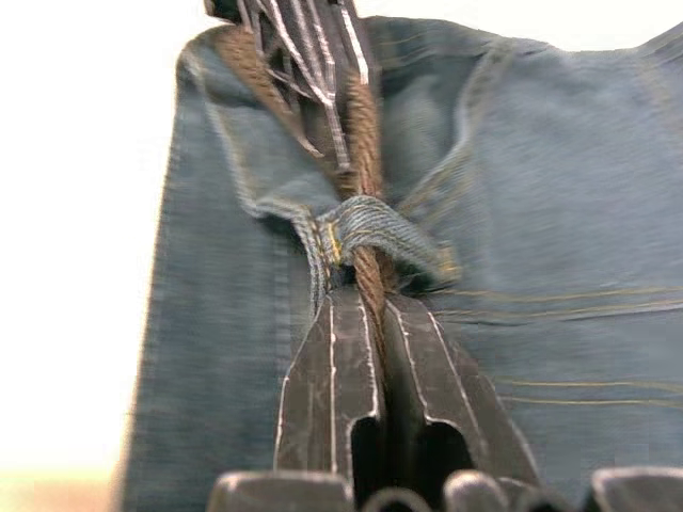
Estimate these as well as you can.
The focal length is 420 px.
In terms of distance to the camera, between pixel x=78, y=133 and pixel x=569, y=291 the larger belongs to pixel x=569, y=291.
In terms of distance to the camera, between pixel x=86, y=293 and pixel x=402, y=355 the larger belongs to pixel x=86, y=293.
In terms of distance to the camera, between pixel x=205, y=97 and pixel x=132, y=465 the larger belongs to pixel x=205, y=97.
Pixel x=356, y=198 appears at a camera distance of 4.2 in.
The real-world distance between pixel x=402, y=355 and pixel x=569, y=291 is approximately 5.2 in.
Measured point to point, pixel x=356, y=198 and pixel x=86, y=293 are 3.4 in apart.
